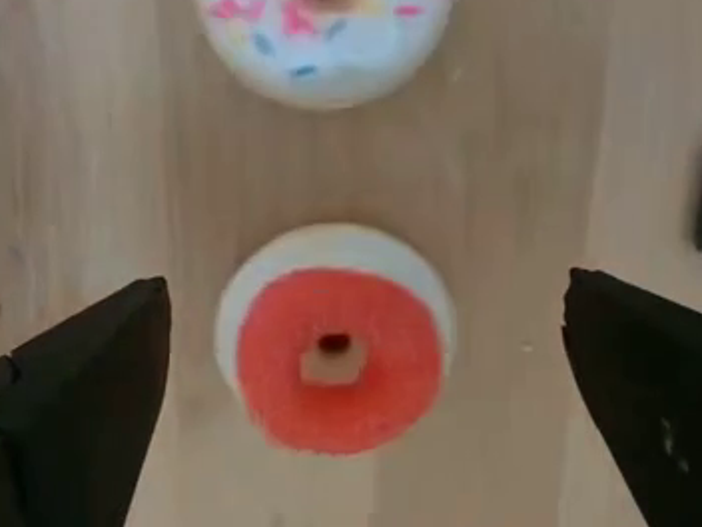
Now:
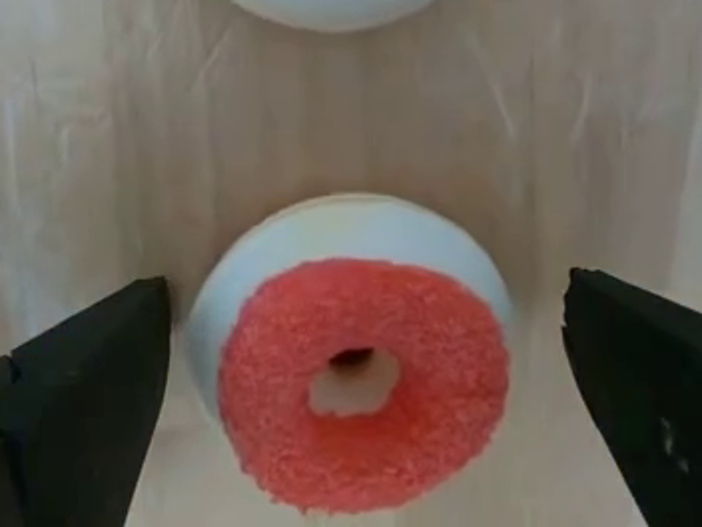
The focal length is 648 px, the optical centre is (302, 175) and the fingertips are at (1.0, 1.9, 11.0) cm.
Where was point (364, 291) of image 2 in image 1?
[334, 286]
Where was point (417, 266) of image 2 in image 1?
[372, 270]
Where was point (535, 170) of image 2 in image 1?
[473, 205]
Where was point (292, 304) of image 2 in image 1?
[287, 301]
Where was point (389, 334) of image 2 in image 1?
[359, 324]
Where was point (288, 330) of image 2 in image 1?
[285, 320]
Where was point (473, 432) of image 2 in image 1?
[420, 397]
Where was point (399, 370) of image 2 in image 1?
[366, 351]
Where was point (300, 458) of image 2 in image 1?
[295, 413]
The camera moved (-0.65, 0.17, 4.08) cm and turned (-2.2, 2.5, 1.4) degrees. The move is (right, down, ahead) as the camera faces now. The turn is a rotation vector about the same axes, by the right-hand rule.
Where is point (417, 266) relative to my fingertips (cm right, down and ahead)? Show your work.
Same point in image 1: (372, 270)
Lens distortion: small
Corrected for the turn = (372, 270) rotated by (2.2, -2.5, -1.4) degrees = (345, 243)
Parallax in x = 345 - 417 = -72 px
Pixels from centre = 345 - 302 = 43 px
Depth = (focal length * move right - pixels from centre * move ahead) / parallax = (648 * (-0.65) - 43 * 4.08) / (-72) = (-421.2 - 175.44) / (-72) = -596.64 / (-72) = 8.3 cm
Right of the camera = (x - centre x) * depth / focal length = (417 - 302) * 8.3 / 648 = 1.5 cm
Down from the camera = (y - centre y) * depth / focal length = (266 - 175) * 8.3 / 648 = 1.2 cm
From the fingertips = (right, down, depth) - fingertips = (1.5, 1.2, 8.3) - (1.0, 1.9, 11.0) = (0.5, -0.7, -2.7) cm
Between the fingers? maybe
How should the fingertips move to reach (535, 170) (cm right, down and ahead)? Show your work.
Same point in image 1: (473, 205)
Lens distortion: small
Corrected for the turn = (473, 205) rotated by (2.2, -2.5, -1.4) degrees = (443, 176)
Parallax in x = 443 - 535 = -92 px
Pixels from centre = 443 - 302 = 141 px
Depth = (focal length * move right - pixels from centre * move ahead) / parallax = (648 * (-0.65) - 141 * 4.08) / (-92) = (-421.2 - 575.28) / (-92) = -996.48 / (-92) = 10.8 cm
Right of the camera = (x - centre x) * depth / focal length = (535 - 302) * 10.8 / 648 = 3.9 cm
Down from the camera = (y - centre y) * depth / focal length = (170 - 175) * 10.8 / 648 = -0.1 cm
From the fingertips = (right, down, depth) - fingertips = (3.9, -0.1, 10.8) - (1.0, 1.9, 11.0) = (2.9, -2.0, -0.2) cm
Between the fingers? no
